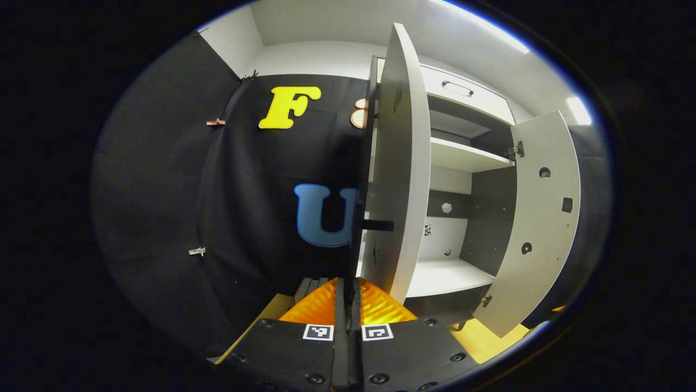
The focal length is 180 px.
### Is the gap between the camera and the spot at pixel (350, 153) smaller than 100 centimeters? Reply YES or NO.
YES

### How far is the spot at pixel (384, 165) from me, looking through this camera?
roughly 18.7 centimeters

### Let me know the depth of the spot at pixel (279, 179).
roughly 61.4 centimeters

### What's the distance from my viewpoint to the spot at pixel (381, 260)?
roughly 15.8 centimeters

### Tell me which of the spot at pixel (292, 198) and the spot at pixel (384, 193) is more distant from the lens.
the spot at pixel (292, 198)

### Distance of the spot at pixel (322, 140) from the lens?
roughly 62.7 centimeters

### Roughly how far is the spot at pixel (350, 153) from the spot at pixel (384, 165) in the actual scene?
roughly 47.4 centimeters

